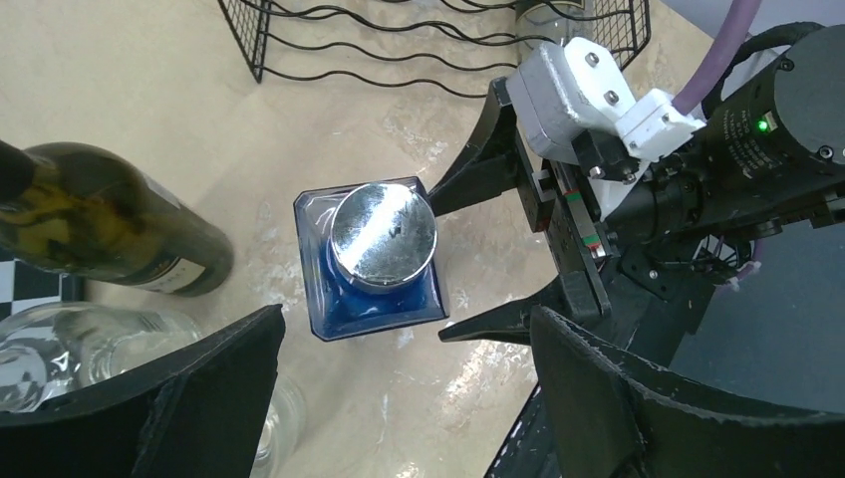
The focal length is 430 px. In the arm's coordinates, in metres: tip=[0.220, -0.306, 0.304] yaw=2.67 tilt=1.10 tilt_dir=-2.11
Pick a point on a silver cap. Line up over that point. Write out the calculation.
Silver cap: pixel (384, 238)
Going straight down, the gripper lands at: (403, 315)
Gap right in the picture ≈ -0.009 m
Gap up in the picture ≈ 0.020 m
Picture right, in the arm's axes = (cos(yaw), sin(yaw)) = (cos(2.67), sin(2.67)) = (-0.891, 0.454)
Picture up, in the arm's axes = (-sin(yaw), cos(yaw)) = (-0.454, -0.891)
Move = gap right * picture right + gap up * picture up = -0.009 * (-0.891, 0.454) + 0.020 * (-0.454, -0.891) = (-0.001, -0.022) m
Goal = tip + move = (0.220, -0.306) + (-0.001, -0.022) = (0.219, -0.328) m
Length of the move = sqrt((-0.001)^2 + (-0.022)^2) = 0.022 m
Lined up before moving (within 0.02 m)? 0.022 >= 0.02, so no
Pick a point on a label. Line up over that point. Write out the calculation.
Label: pixel (175, 276)
Going straight down, the gripper lands at: (403, 315)
Gap right in the picture ≈ -0.156 m
Gap up in the picture ≈ 0.039 m
Picture right, in the arm's axes = (cos(yaw), sin(yaw)) = (cos(2.67), sin(2.67)) = (-0.891, 0.454)
Picture up, in the arm's axes = (-sin(yaw), cos(yaw)) = (-0.454, -0.891)
Move = gap right * picture right + gap up * picture up = -0.156 * (-0.891, 0.454) + 0.039 * (-0.454, -0.891) = (0.121, -0.106) m
Goal = tip + move = (0.220, -0.306) + (0.121, -0.106) = (0.341, -0.412) m
Length of the move = sqrt(0.121^2 + (-0.106)^2) = 0.161 m
Lined up before moving (within 0.02 m)? 0.161 >= 0.02, so no
